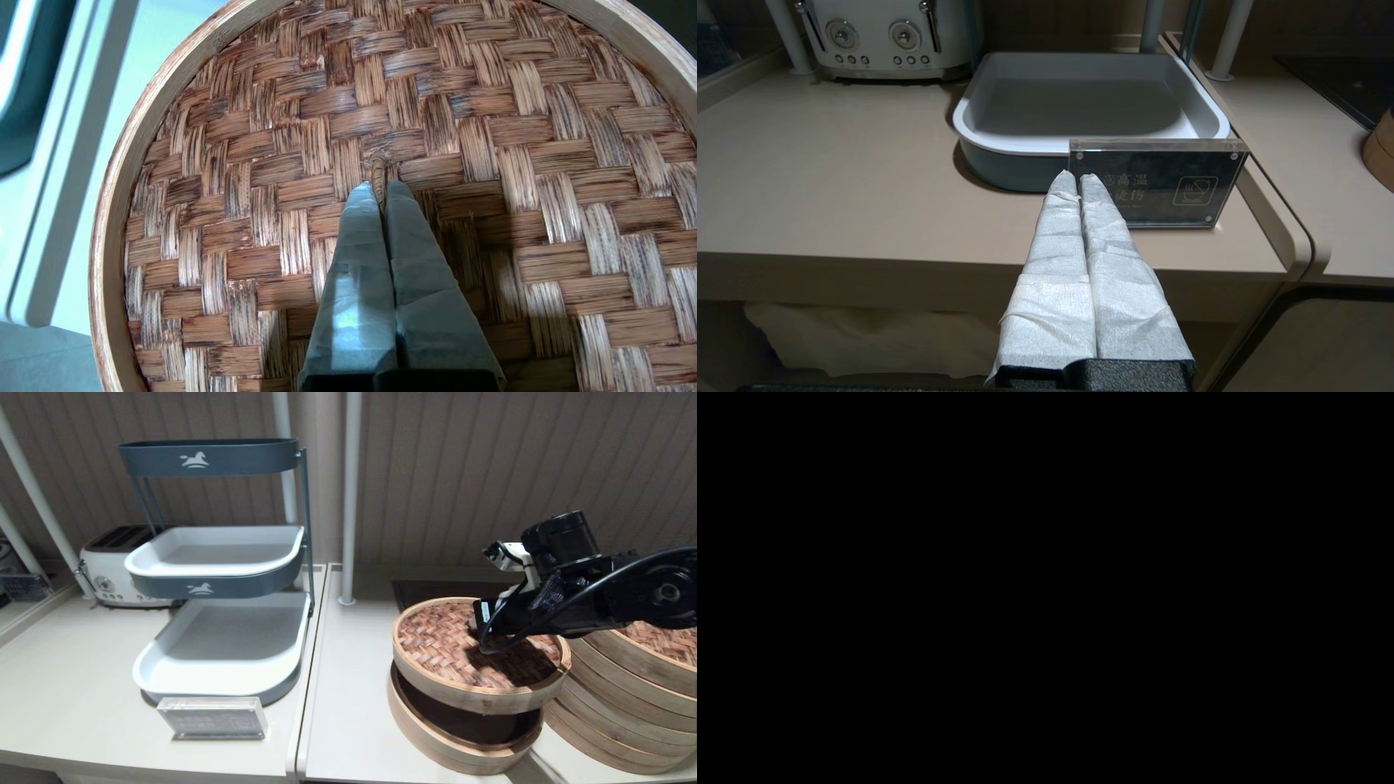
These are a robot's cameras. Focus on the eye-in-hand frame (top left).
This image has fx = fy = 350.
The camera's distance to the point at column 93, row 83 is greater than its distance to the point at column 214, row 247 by 6.3 in.
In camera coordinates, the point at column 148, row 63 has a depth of 12.7 in.
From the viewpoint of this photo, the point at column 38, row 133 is 12.8 in away.
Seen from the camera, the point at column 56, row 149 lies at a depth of 12.4 in.
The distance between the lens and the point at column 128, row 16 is 12.9 in.
